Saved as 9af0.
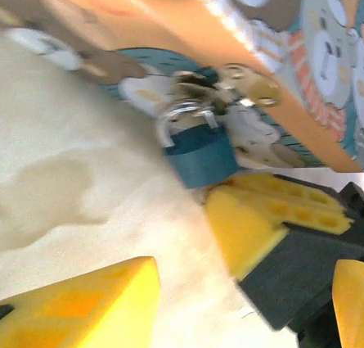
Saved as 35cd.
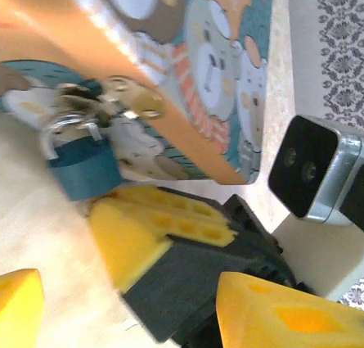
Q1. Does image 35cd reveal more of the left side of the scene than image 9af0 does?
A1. no

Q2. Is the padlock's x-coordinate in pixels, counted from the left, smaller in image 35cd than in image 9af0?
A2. yes

